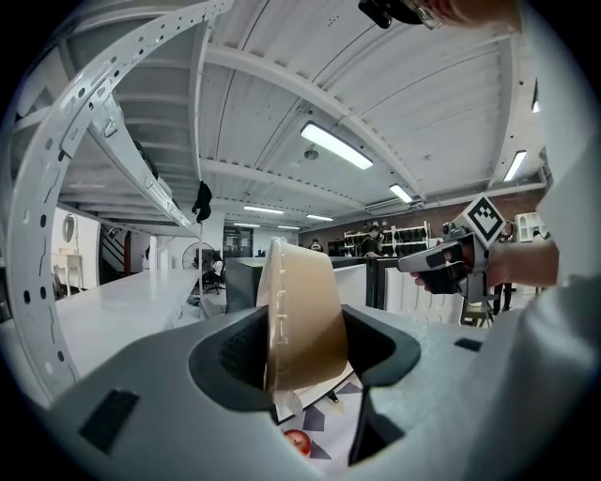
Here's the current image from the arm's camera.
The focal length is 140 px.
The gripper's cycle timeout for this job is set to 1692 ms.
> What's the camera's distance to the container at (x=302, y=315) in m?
0.09m
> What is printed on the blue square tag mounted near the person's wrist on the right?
The square tag is not blue; it is white with a black pattern printed on it.
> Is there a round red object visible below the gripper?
Yes, a round red object can be seen near the bottom of the photo.
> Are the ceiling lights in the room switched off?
No, the ceiling lights are glowing.
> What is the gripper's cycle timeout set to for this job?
The cycle timeout is set to 1692 ms.
